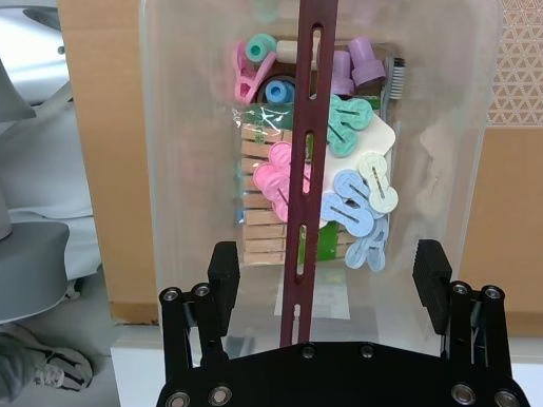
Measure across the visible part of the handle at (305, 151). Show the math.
True size ≈ 1.7 cm
Edge pixels: (291, 151), (324, 153)
Size in pixels = √((324 − 291)² + (153 − 151)²) = 33 px
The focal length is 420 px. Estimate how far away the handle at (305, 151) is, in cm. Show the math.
Depth = focal length × true size / size in pixels = 420 × 1.7 / 33 = 21.6 cm
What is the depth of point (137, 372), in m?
0.444
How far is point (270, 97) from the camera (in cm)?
33.4
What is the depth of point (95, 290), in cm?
104.8
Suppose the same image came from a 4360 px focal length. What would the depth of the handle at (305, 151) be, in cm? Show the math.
Depth = focal length × true size / size in pixels = 4360 × 1.7 / 33 = 224.6 cm
